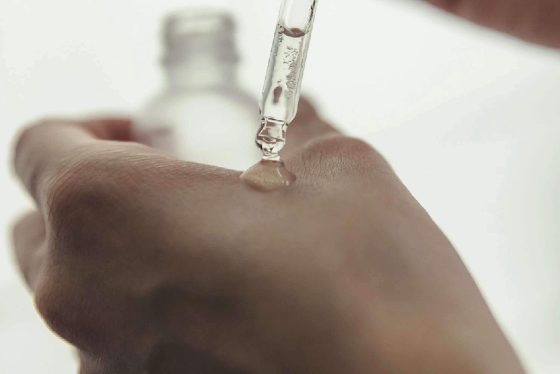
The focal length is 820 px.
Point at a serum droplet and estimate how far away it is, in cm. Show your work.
Position in the image: (268, 176)
Edge pixels: (241, 176), (295, 175)
Size in the image = √((295 - 241)² + (176 - 175)²) = 54 px
Physical size ≈ 1.0 cm
Distance = focal length · physical size / size in the image = 820 · 1.0 / 54 = 15.2 cm
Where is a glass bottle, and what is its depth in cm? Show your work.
Position in the image: (202, 96)
Edge pixels: (192, 10), (210, 164)
Size in the image = √((210 - 192)² + (164 - 10)²) = 155 px
Physical size ≈ 4.2 cm
Distance = focal length · physical size / size in the image = 820 · 4.2 / 155 = 22.2 cm
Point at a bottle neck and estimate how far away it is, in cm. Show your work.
Position in the image: (200, 72)
Edge pixels: (166, 73), (236, 72)
Size in the image = √((236 - 166)² + (73 - 72)²) = 70 px
Physical size ≈ 2.0 cm
Distance = focal length · physical size / size in the image = 820 · 2.0 / 70 = 23.4 cm
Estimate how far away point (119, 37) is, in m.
0.31
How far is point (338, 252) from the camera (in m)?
0.14
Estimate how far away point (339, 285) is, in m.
0.14
